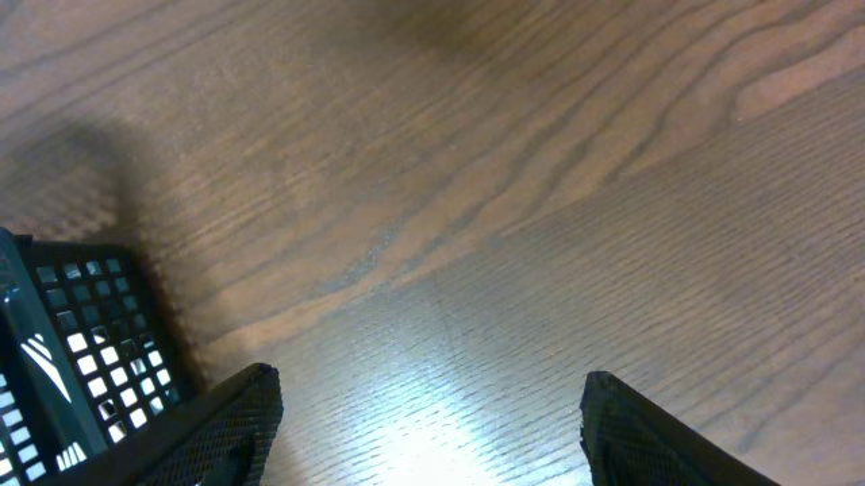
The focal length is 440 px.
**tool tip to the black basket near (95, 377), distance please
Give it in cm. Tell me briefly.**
About 20.6cm from the black basket near (95, 377).

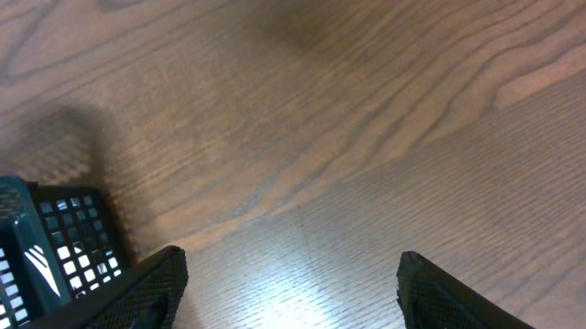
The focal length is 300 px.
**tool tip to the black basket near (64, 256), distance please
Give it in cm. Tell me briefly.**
About 21.0cm from the black basket near (64, 256).

